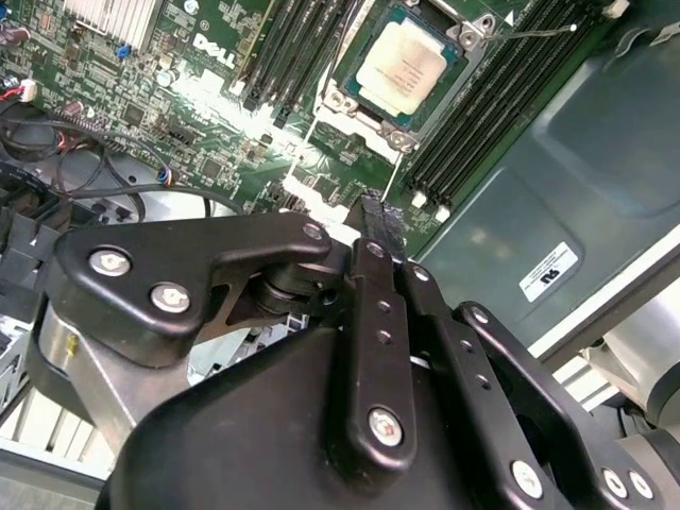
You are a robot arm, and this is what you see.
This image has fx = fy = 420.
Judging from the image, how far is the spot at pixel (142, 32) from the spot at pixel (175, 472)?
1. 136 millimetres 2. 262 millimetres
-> 2
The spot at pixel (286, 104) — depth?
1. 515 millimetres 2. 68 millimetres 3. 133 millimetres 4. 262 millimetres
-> 4
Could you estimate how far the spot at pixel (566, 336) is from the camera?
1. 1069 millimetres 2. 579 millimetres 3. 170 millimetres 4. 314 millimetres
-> 3
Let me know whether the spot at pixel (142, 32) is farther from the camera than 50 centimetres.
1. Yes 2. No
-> 2
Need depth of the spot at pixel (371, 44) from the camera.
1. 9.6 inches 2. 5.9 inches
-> 1
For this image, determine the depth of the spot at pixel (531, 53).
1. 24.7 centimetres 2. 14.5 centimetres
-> 1
